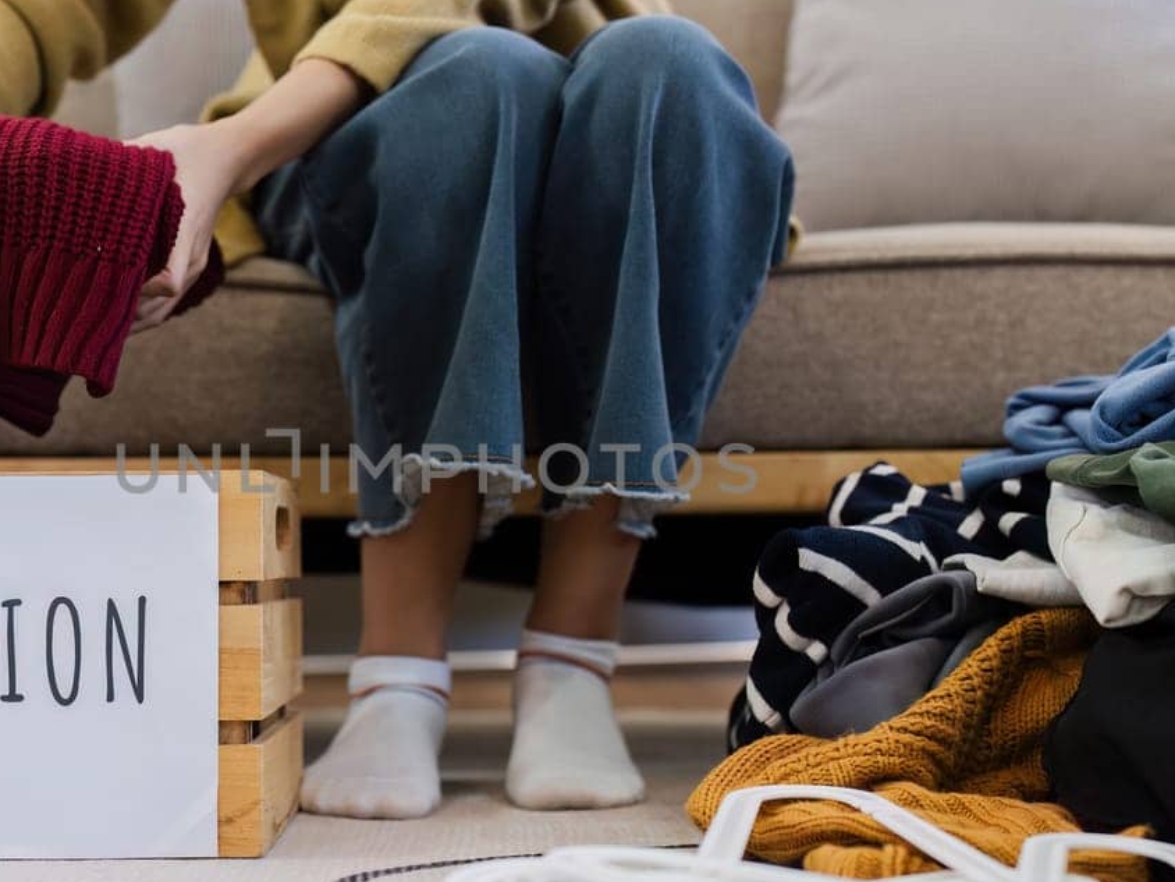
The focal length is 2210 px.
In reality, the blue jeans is 37 cm wide.
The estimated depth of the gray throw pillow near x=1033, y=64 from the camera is 192 cm.
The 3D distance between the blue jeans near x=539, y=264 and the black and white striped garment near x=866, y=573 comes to 28 cm.
